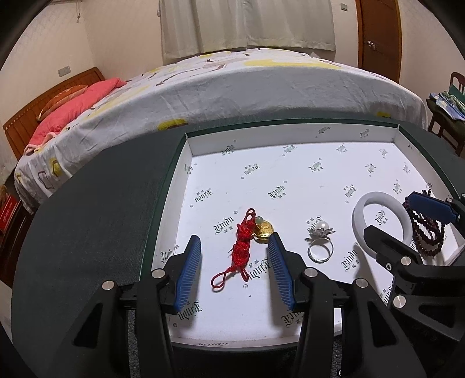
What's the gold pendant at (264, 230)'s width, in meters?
about 0.016 meters
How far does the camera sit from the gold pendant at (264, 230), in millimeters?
about 136 millimeters
